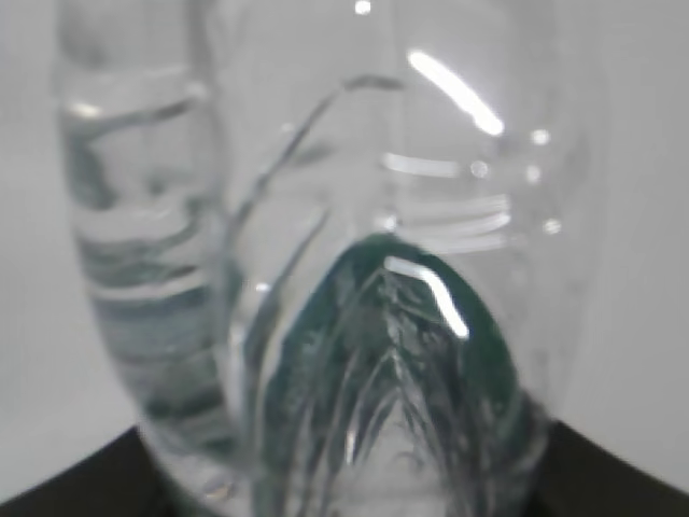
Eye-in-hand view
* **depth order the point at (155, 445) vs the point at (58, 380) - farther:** the point at (58, 380)
